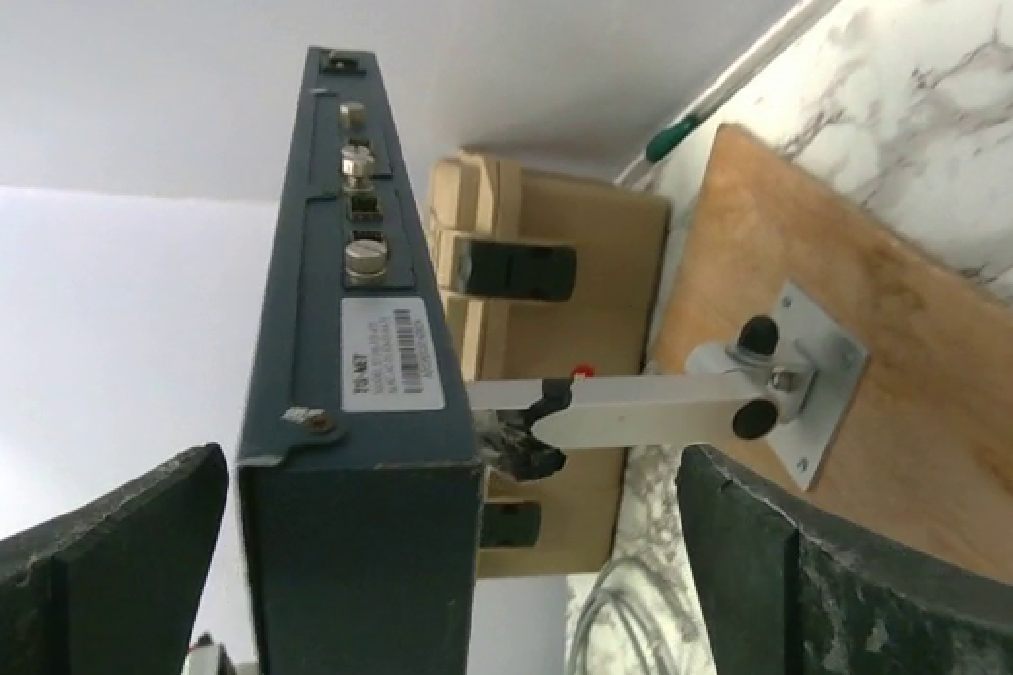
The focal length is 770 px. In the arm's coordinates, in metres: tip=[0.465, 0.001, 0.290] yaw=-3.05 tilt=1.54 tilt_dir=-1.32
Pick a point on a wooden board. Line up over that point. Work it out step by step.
Wooden board: pixel (967, 446)
Where the gripper would land: (452, 459)
Offset right in the picture ≈ -0.134 m (measured parallel to the ground, though from here the point appears right of the landing spot)
Offset up in the picture ≈ 0.085 m
Picture right, in the arm's axes = (cos(yaw), sin(yaw)) = (cos(-3.05), sin(-3.05)) = (-0.996, -0.091)
Picture up, in the arm's axes = (-sin(yaw), cos(yaw)) = (0.091, -0.996)
Move = offset right × picture right + offset up × picture up = -0.134 × (-0.996, -0.091) + 0.085 × (0.091, -0.996) = (0.141, -0.072) m
Goal = tip + move = (0.465, 0.001) + (0.141, -0.072) = (0.606, -0.071) m
Distance to move = √(0.141² + (-0.072)²) = 0.158 m
Lined up before the move (within 0.02 m)? 0.158 ≥ 0.02, so no
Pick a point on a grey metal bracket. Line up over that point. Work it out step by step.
Grey metal bracket: pixel (811, 335)
Where the gripper would land: (452, 459)
Offset right in the picture ≈ -0.210 m (measured parallel to the ground, though from here the point appears right of the landing spot)
Offset up in the picture ≈ 0.194 m
Picture right, in the arm's axes = (cos(yaw), sin(yaw)) = (cos(-3.05), sin(-3.05)) = (-0.996, -0.091)
Picture up, in the arm's axes = (-sin(yaw), cos(yaw)) = (0.091, -0.996)
Move = offset right × picture right + offset up × picture up = -0.210 × (-0.996, -0.091) + 0.194 × (0.091, -0.996) = (0.227, -0.174) m
Goal = tip + move = (0.465, 0.001) + (0.227, -0.174) = (0.692, -0.173) m
Distance to move = √(0.227² + (-0.174)²) = 0.286 m
Lined up before the move (within 0.02 m)? 0.286 ≥ 0.02, so no
